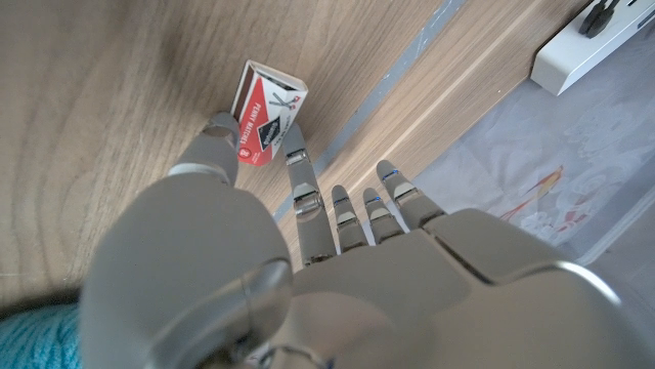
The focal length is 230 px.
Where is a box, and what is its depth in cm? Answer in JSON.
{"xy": [271, 92], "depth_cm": 12.1}
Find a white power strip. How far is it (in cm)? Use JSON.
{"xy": [571, 54], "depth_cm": 26.1}
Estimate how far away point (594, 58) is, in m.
0.266
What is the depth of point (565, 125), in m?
0.316
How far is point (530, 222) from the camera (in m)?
0.330
